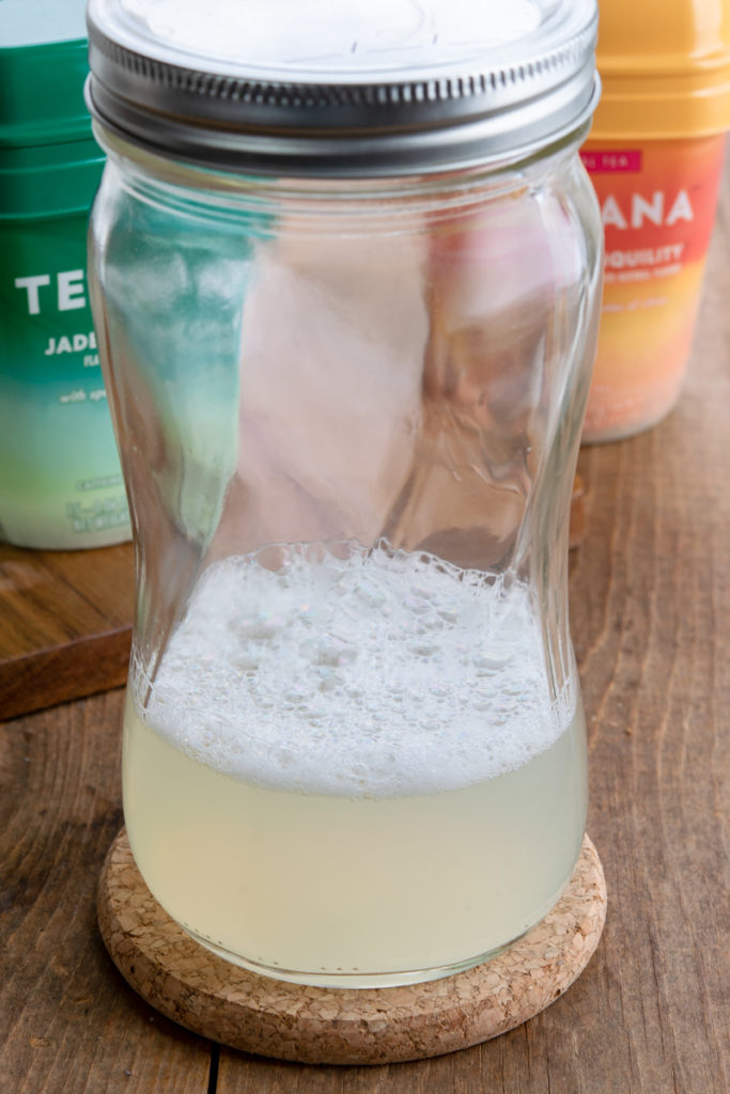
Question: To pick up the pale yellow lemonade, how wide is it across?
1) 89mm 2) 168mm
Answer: 1

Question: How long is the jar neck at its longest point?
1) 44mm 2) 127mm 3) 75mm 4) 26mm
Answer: 3

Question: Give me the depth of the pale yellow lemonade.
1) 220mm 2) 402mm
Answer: 2

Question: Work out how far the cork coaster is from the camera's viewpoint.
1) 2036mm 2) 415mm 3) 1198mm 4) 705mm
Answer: 2

